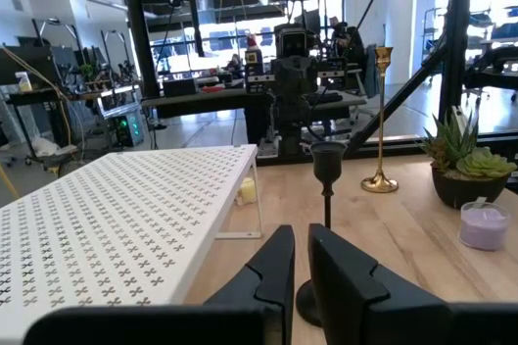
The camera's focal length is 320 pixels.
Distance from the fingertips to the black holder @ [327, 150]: seventeen centimetres.
